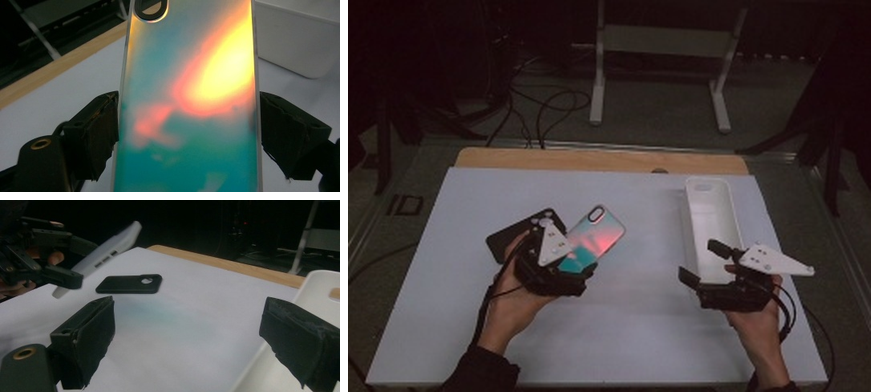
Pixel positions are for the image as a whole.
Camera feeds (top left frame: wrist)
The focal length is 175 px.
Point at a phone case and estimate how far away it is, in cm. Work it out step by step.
Position in the image: (188, 92)
Edge pixels: (120, 96), (258, 96)
Span in the image = 258 - 120 = 138 px
Actual span ~ 6.7 cm
Distance from the camera = focal length * actual span / span in the image = 175 * 6.7 / 138 = 8.5 cm
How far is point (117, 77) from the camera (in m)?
0.324
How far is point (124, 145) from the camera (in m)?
0.082
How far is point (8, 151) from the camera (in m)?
0.252
